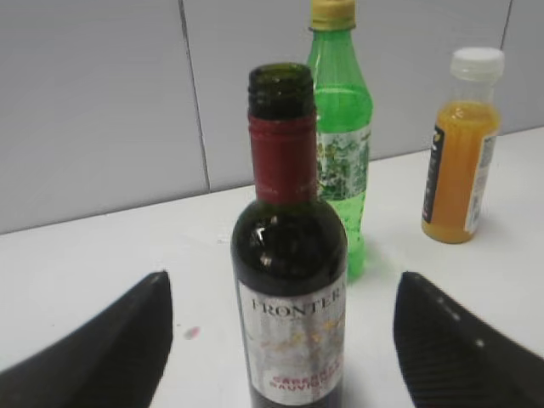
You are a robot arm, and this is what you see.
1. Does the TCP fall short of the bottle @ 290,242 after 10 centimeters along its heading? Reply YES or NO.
NO.
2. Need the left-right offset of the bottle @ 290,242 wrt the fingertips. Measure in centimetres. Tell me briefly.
About 0.4 centimeters right.
